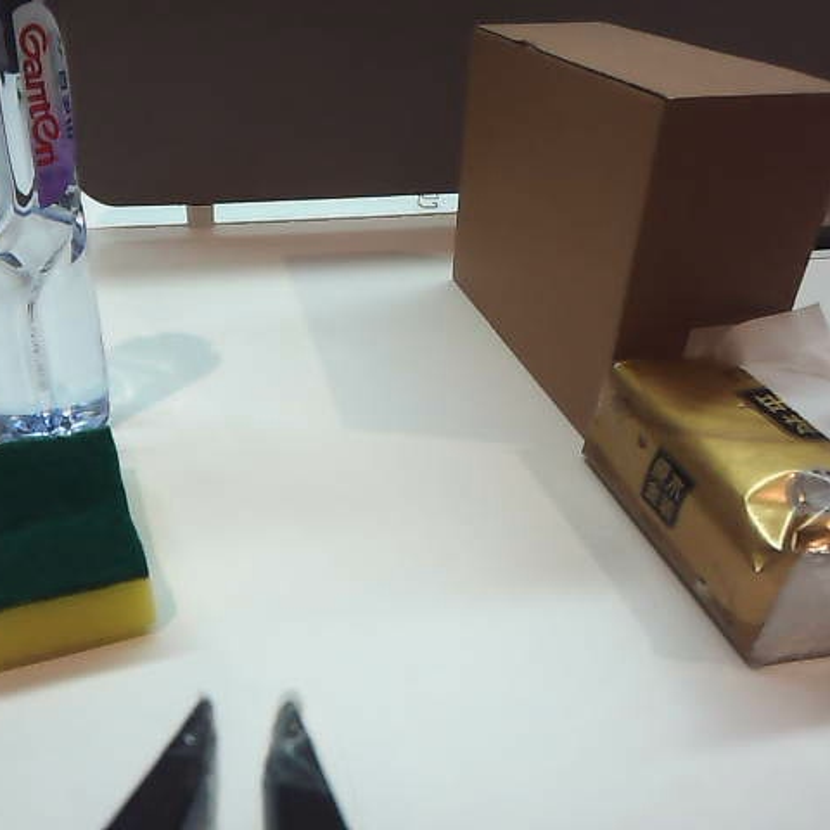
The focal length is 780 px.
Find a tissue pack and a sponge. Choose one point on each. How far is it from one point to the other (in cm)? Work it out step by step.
Tissue pack: pixel (735, 488), depth ≈ 29.5 cm
Sponge: pixel (44, 562), depth ≈ 28.9 cm
Offset in the image plane ≈ 25.8 cm
Depth offset = 29.5 − 28.9 = 0.6 cm
Total distance = √(offset in the image plane² + depth offset²) = √(25.8² + 0.6²) = 25.8 cm
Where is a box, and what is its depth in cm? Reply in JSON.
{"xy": [647, 177], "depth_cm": 33.3}
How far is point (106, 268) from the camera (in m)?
0.60
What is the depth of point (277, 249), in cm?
64.9
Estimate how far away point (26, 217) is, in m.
0.34
